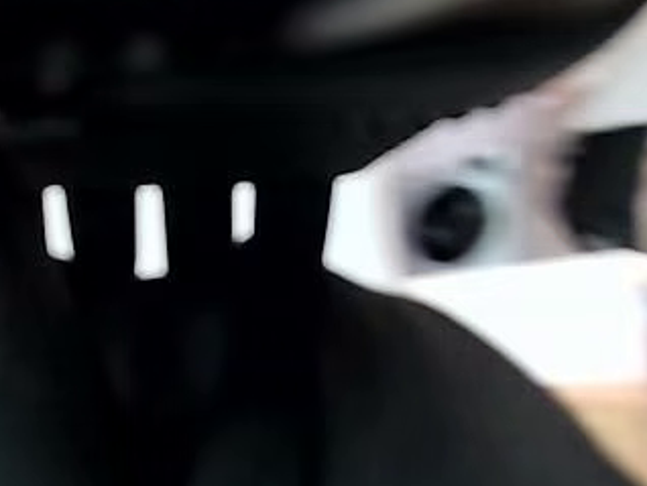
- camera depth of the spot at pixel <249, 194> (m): 0.086
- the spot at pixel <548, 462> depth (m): 0.082
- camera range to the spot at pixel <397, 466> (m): 0.077
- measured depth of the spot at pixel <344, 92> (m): 0.065
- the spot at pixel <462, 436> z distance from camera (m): 0.081
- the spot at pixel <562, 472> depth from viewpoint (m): 0.081
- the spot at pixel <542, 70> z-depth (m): 0.069
